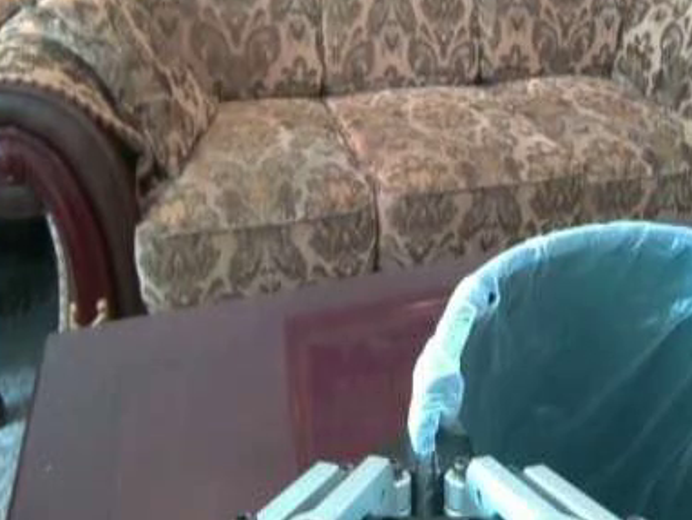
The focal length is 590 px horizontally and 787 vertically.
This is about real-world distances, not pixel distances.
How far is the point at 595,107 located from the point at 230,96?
107.2 cm

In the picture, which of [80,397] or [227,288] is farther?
[227,288]

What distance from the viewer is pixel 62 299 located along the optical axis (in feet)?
4.13

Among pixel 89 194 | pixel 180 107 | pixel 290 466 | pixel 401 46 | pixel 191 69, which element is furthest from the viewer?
pixel 401 46

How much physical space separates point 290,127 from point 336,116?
0.528ft

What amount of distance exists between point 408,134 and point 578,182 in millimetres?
445

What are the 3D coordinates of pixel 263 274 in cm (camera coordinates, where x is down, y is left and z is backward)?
(2.3, 17.8, -131.2)

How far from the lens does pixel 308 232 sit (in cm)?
131.7

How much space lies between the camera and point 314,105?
5.647ft

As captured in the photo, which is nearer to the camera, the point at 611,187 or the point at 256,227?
the point at 256,227

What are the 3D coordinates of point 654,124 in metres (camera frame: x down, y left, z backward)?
(-0.293, -0.886, -1.618)

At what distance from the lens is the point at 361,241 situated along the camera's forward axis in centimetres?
136.0

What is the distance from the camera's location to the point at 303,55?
1762 mm

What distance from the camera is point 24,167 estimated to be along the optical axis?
1.17 metres

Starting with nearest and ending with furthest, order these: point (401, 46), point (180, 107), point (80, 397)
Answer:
point (80, 397) < point (180, 107) < point (401, 46)

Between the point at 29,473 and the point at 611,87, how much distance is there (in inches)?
71.55

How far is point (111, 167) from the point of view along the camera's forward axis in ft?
4.07

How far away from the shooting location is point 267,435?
2.344ft

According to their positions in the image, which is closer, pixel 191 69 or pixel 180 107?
pixel 180 107

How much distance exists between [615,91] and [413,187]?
88.9cm

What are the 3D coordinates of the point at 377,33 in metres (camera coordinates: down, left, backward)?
(-0.523, -0.101, -1.803)

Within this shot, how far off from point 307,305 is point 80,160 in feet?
1.90

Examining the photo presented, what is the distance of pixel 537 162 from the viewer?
1.44 metres
